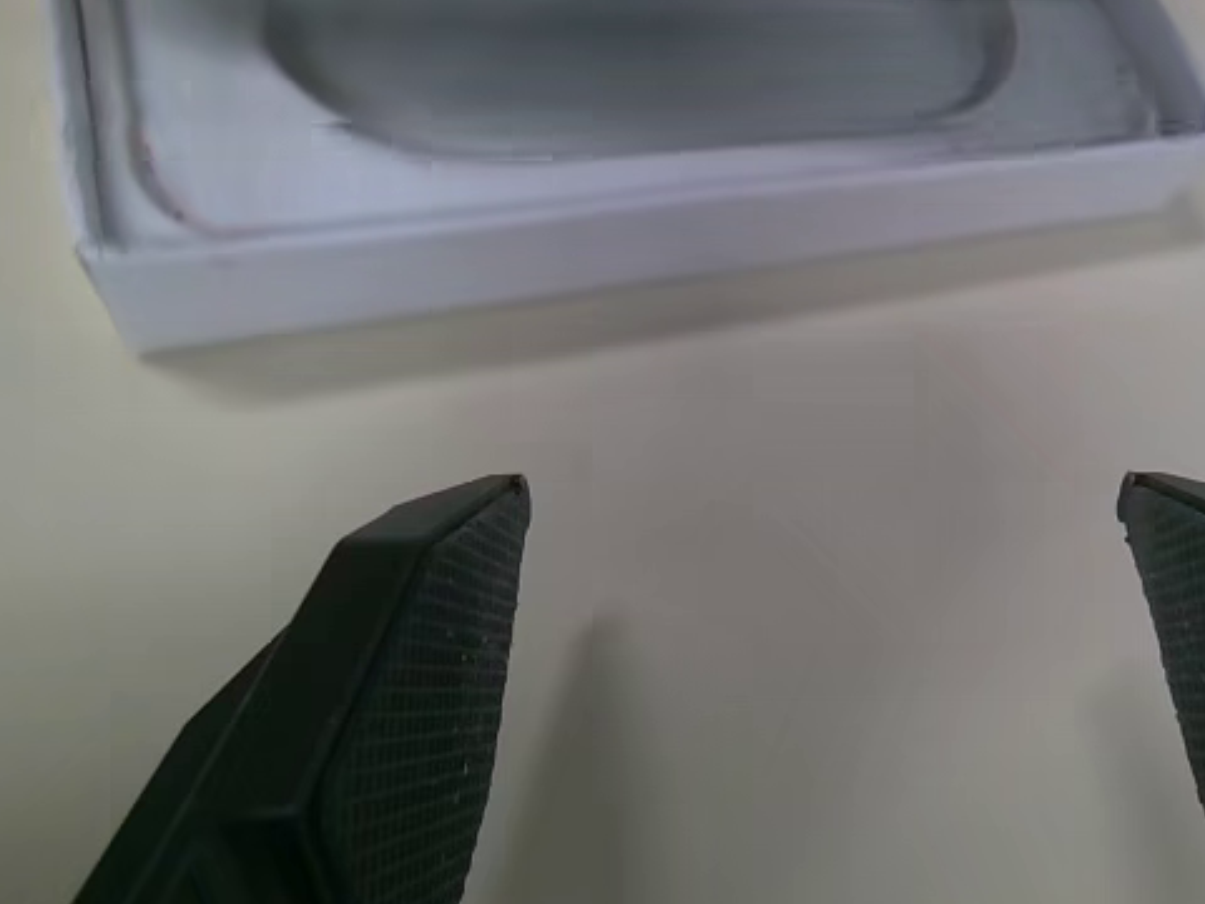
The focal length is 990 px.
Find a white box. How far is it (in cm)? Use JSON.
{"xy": [287, 166], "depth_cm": 13.9}
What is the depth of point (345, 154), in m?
0.142
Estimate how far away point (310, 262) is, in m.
0.127
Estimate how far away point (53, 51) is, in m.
0.131
